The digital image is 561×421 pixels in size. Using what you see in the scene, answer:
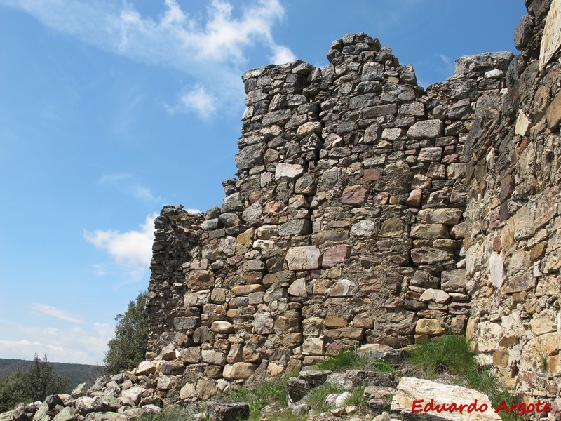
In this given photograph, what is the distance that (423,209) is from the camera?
5.99 meters

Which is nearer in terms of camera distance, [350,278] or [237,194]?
[350,278]

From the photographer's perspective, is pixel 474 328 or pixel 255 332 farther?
pixel 255 332

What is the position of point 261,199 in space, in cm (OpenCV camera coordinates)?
(-24, -14, 700)

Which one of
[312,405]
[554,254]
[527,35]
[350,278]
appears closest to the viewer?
[554,254]

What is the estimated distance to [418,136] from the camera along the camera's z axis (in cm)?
618

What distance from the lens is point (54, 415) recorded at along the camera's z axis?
24.1 ft

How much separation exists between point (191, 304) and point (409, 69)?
3.89m

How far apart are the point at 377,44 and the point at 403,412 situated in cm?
450

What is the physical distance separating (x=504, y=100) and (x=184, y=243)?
8.69 m

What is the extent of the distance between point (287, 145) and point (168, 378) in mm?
3234

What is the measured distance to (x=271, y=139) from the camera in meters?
7.12

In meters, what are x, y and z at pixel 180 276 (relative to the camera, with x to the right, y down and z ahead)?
(-2.15, 1.42, 12.07)

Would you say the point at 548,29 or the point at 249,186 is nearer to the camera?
the point at 548,29

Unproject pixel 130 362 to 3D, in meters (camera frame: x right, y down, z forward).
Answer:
(-4.41, 4.45, 16.48)

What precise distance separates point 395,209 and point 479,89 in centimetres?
158

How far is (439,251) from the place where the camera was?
580cm

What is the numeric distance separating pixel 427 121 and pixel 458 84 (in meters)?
0.52

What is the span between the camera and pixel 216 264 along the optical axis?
23.3ft

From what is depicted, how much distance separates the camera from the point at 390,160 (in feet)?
20.5

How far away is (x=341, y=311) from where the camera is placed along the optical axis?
6.03 metres

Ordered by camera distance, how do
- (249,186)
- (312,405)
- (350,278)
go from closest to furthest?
(312,405) < (350,278) < (249,186)

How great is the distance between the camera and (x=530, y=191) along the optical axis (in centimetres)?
391
